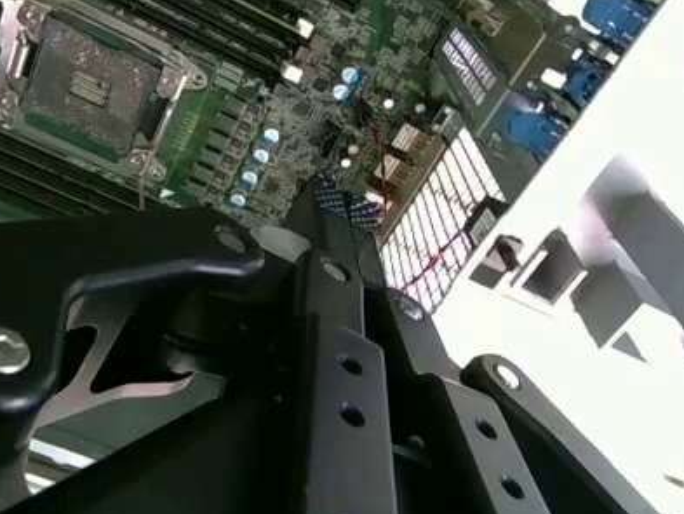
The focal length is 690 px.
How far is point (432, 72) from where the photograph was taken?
34.5cm

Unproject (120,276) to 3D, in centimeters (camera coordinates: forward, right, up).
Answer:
(9.1, -3.0, -0.3)

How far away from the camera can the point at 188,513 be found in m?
0.067

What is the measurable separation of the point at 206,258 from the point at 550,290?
31.6 cm

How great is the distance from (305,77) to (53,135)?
134 millimetres

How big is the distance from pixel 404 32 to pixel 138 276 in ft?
0.889

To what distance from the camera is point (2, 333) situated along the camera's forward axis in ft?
0.232

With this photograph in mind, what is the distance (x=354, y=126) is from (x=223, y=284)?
255 mm

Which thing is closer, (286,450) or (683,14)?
(286,450)

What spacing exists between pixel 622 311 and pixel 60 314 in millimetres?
377

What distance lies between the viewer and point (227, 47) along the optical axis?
33.2cm

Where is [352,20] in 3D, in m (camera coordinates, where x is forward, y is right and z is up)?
(0.330, 0.004, 0.112)

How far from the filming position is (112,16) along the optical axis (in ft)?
1.051

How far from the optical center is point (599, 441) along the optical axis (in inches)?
20.02

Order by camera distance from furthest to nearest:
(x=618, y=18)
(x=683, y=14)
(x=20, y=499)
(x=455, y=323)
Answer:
(x=455, y=323) > (x=618, y=18) > (x=683, y=14) > (x=20, y=499)

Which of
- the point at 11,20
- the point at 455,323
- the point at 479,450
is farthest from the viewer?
the point at 11,20

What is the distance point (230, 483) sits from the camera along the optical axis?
7.3cm

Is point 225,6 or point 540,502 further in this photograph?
point 225,6

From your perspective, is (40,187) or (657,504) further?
(657,504)

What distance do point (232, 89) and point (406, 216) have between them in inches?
4.20

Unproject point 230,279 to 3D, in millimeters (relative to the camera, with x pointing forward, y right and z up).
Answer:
(110, -18, -4)

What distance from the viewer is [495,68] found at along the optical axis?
10.14 inches

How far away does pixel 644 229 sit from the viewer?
392 millimetres
